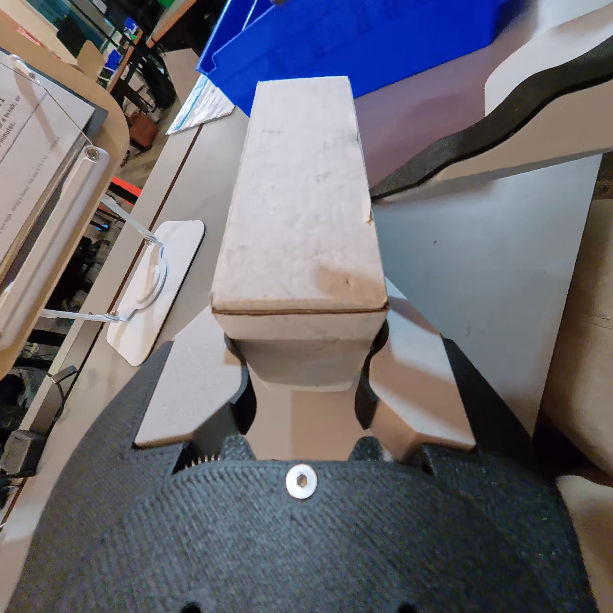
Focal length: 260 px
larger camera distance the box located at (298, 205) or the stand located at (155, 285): The stand
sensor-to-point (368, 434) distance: 163 millimetres
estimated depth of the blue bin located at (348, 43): 228 millimetres
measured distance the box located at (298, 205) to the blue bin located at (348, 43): 244 millimetres
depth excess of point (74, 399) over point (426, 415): 364 millimetres
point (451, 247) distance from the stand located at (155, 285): 382 millimetres
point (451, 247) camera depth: 172 millimetres
